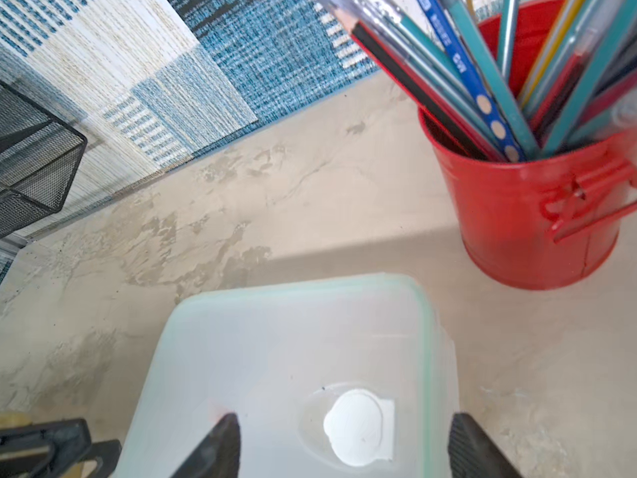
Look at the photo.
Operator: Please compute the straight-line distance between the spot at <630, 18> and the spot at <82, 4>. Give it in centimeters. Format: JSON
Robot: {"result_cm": 49.9}
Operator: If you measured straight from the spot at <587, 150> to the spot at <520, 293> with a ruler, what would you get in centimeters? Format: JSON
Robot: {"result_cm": 11.7}
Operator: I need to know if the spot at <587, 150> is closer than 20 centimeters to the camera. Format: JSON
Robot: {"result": true}
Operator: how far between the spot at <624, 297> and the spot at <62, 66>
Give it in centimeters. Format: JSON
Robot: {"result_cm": 61.7}
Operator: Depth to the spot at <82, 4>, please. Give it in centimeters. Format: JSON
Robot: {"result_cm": 40.1}
